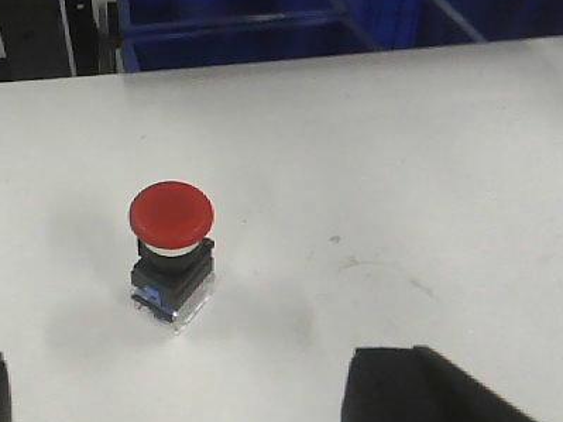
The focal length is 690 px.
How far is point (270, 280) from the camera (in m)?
0.38
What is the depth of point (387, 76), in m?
0.50
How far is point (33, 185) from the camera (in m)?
0.43
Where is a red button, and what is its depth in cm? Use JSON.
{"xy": [172, 215], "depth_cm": 30.9}
